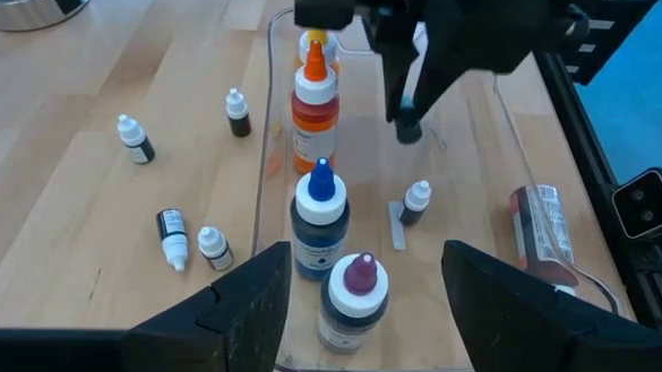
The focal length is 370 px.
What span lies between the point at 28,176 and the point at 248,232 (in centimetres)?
19.9

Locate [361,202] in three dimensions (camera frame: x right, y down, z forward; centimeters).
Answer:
(2.6, 1.4, 31.0)

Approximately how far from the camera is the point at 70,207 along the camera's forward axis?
0.954ft

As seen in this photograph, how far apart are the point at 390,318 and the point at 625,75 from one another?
2183mm

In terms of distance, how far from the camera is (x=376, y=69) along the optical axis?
1.343 ft

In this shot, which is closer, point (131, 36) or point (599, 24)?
point (131, 36)

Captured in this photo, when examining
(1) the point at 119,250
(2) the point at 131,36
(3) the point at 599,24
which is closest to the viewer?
(1) the point at 119,250

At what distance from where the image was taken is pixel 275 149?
0.34m

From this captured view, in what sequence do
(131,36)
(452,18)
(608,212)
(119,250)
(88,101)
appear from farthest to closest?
(131,36) > (88,101) > (608,212) > (119,250) > (452,18)

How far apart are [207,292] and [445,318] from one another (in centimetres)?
22.8

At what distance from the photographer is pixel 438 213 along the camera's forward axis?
0.31 meters

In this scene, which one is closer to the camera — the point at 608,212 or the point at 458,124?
the point at 608,212

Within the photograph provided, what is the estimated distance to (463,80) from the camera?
1.338 ft

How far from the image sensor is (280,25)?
1.461 ft

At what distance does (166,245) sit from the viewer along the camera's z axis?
0.858 ft

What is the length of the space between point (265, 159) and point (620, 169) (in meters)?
1.66

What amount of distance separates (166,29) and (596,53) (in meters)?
0.68

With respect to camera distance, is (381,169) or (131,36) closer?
(381,169)

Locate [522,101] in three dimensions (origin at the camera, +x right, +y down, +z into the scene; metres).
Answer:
(0.205, -0.091, 0.396)

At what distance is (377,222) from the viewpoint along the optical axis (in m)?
0.30

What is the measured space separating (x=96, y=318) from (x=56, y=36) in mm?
348

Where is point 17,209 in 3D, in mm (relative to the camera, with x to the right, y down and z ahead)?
(-253, 19, 286)

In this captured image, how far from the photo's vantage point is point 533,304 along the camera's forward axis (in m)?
0.07
